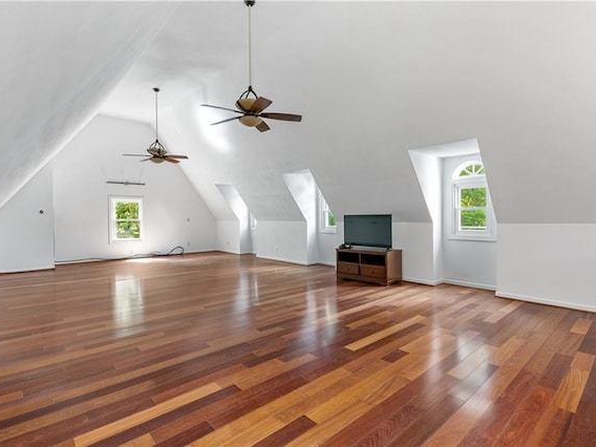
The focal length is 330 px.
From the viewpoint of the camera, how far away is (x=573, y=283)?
173 inches

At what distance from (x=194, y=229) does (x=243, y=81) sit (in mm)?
6925

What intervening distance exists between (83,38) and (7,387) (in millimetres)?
2497

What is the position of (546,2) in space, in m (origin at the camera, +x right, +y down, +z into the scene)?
(2.11, -1.88, 2.84)

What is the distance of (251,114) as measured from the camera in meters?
3.87

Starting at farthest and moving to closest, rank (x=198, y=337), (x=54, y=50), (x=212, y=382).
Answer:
(x=198, y=337), (x=212, y=382), (x=54, y=50)

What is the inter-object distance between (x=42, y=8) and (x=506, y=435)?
9.67 feet

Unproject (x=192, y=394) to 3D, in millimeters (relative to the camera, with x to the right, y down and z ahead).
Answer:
(-740, 1196, 2295)

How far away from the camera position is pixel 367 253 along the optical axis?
6.04m

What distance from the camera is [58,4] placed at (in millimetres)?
1185

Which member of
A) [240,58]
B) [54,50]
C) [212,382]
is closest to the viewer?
[54,50]

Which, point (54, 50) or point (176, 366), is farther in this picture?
point (176, 366)

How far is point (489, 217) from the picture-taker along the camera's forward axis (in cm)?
546

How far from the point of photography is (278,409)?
212 cm

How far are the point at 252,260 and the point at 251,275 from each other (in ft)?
7.51

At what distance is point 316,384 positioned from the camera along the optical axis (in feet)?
7.98

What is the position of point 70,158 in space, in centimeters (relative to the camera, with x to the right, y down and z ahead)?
(-613, -174, 876)

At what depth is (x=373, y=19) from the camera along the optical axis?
3.59 m

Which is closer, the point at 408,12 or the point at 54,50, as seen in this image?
the point at 54,50

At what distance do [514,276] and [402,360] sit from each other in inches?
121

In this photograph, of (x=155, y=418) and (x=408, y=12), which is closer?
(x=155, y=418)

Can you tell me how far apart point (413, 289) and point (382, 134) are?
2.59 m

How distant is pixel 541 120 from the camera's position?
3.71 meters
